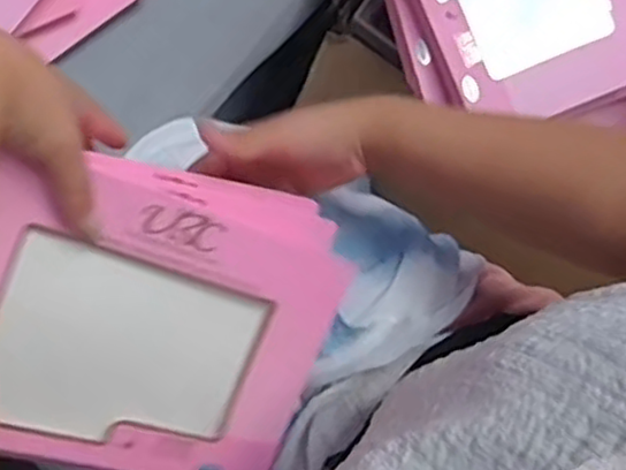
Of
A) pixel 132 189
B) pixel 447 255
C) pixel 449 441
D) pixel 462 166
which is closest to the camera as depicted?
pixel 449 441

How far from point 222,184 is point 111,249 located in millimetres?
97

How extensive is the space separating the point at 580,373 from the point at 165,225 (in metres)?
0.221

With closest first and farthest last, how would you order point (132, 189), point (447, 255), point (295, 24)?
1. point (132, 189)
2. point (447, 255)
3. point (295, 24)

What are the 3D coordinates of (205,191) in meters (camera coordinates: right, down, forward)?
(-0.065, -0.026, 0.469)

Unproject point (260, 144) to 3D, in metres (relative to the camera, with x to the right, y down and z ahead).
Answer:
(-0.032, -0.055, 0.477)

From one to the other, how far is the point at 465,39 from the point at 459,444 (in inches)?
14.74

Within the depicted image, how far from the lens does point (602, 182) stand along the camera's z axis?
0.454 m

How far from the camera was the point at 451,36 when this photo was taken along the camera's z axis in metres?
0.606

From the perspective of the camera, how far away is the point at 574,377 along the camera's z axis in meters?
0.303

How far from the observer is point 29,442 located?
1.339 feet

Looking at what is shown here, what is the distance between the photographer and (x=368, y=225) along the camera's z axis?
1.966 feet

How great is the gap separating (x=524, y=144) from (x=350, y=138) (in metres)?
0.101

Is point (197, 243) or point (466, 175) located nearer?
point (197, 243)

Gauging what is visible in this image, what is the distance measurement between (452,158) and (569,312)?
0.544 feet

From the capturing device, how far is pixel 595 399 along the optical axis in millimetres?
291

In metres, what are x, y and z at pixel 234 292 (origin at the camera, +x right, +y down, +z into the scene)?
(-0.046, 0.033, 0.456)

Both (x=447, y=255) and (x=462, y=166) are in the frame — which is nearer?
(x=462, y=166)

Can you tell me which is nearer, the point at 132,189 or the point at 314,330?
the point at 132,189

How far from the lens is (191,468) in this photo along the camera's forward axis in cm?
46.6

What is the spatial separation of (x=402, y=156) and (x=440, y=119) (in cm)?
3.3

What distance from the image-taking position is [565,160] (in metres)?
0.459

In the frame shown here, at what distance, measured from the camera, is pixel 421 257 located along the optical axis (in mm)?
589
